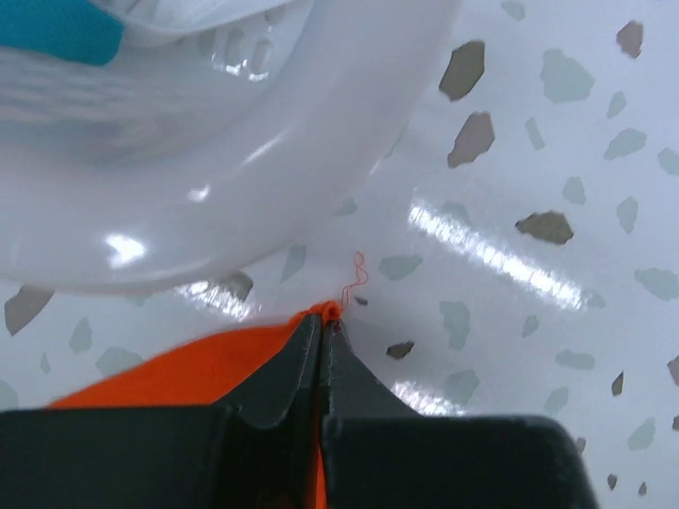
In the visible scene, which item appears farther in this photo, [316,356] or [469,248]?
[469,248]

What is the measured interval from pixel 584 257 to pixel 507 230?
2.8cm

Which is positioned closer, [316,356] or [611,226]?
[316,356]

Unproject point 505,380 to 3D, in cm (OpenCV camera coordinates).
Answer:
(5.8, 4.5, 15.1)

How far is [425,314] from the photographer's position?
149mm

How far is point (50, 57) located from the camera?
0.346ft

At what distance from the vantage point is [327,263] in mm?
149

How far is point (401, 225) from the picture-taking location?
0.476 feet

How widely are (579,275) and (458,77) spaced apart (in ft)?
0.262

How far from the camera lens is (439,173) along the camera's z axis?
14.2 cm

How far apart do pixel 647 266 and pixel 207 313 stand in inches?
6.23

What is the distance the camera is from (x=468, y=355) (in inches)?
5.93

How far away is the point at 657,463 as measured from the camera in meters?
0.153

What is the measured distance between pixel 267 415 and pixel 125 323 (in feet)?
0.373

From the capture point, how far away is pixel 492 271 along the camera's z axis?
0.478ft

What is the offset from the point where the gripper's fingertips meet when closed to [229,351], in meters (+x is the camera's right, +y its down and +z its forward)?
(-0.035, 0.010, 0.004)

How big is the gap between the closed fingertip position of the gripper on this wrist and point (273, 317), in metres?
0.020

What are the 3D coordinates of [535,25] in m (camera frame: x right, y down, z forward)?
(0.061, -0.075, 0.133)

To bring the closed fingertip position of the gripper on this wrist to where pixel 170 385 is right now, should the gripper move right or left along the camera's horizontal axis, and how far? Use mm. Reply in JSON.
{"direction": "left", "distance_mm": 58}

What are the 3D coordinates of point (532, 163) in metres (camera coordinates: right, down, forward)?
(0.063, -0.032, 0.139)

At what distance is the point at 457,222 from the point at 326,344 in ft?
0.210

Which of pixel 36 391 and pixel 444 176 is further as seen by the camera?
pixel 36 391

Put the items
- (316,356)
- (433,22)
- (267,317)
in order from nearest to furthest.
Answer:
(316,356) < (433,22) < (267,317)

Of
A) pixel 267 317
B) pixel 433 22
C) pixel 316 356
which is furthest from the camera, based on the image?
pixel 267 317

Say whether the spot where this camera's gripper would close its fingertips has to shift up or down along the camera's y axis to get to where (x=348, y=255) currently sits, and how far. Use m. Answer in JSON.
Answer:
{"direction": "up", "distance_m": 0.025}

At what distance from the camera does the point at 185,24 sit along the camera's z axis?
130mm
